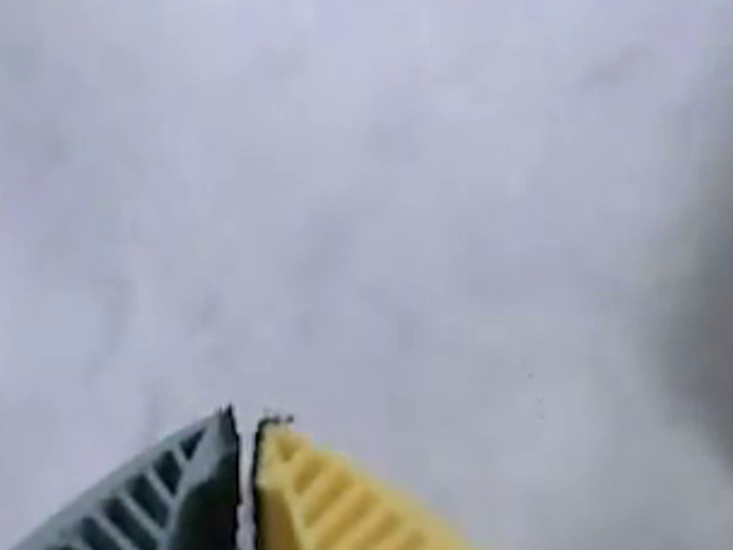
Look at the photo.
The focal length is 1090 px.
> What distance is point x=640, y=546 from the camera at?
0.179 meters
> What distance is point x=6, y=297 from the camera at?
0.163 meters
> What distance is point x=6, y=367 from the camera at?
0.164 meters
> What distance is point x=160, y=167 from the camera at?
0.164 meters
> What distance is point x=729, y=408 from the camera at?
0.178 meters
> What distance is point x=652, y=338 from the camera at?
0.175 meters
